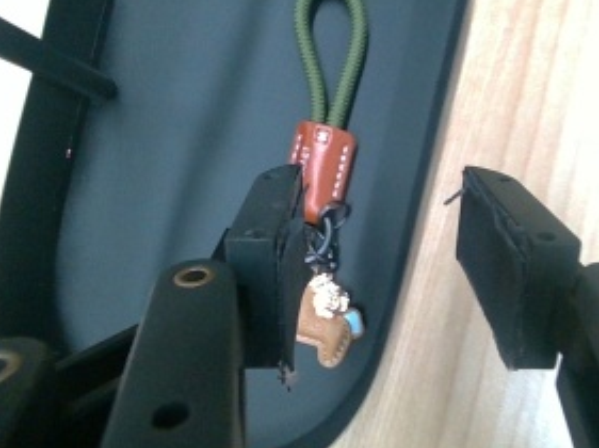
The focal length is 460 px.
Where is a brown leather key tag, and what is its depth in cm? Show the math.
Pixel: (325, 148)
Endpoints: (307, 220), (328, 126)
Size in the image = sqrt((328 - 307)^2 + (220 - 126)^2) = 96 px
True size: about 3.9 cm
Depth = focal length * true size / size in the image = 460 * 3.9 / 96 = 18.7 cm
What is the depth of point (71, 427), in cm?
6.2
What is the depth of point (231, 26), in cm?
20.0
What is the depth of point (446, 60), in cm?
19.7
